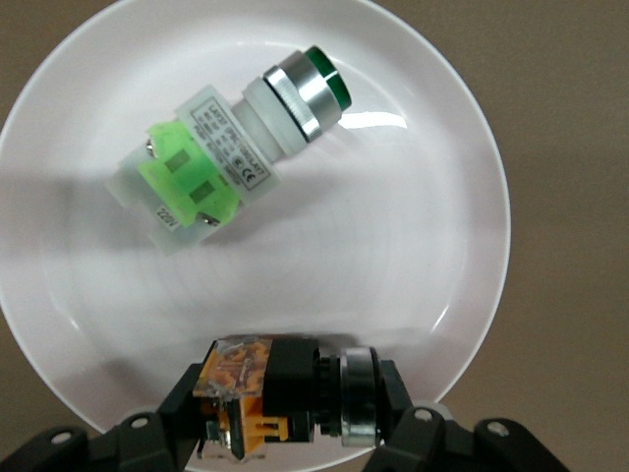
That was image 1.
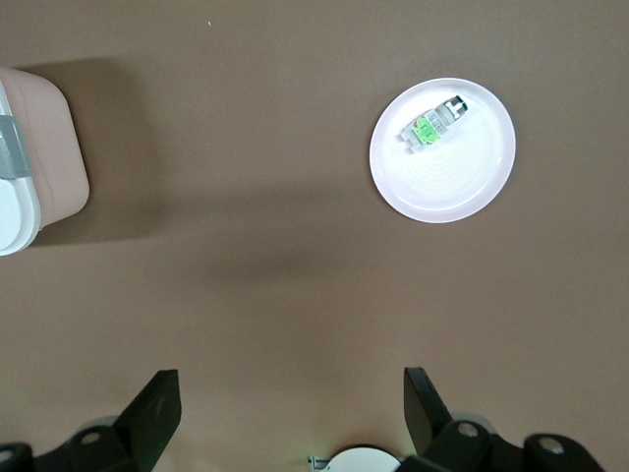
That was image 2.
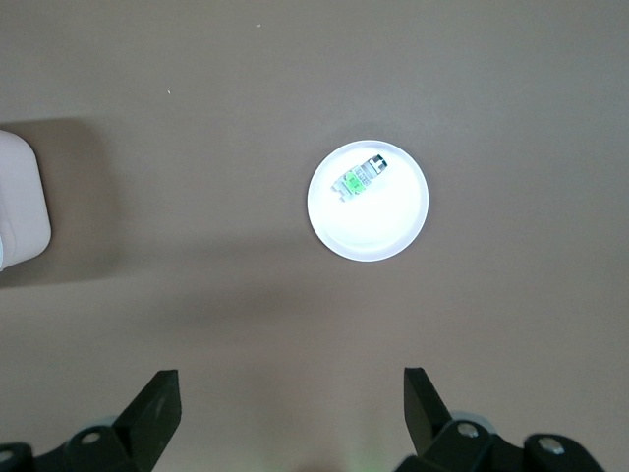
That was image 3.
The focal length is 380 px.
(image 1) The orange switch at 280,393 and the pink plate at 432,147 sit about 10.4 cm from each other.
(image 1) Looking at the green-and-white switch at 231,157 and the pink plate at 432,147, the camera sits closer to the green-and-white switch.
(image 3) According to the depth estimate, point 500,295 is 61.8 cm from the camera.
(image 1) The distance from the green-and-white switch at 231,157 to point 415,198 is 7.5 cm.
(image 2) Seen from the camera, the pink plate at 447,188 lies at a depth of 51.6 cm.
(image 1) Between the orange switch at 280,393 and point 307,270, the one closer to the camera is the orange switch at 280,393.
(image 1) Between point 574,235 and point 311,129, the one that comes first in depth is point 311,129.
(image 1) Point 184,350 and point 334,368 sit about 6.5 cm from each other.
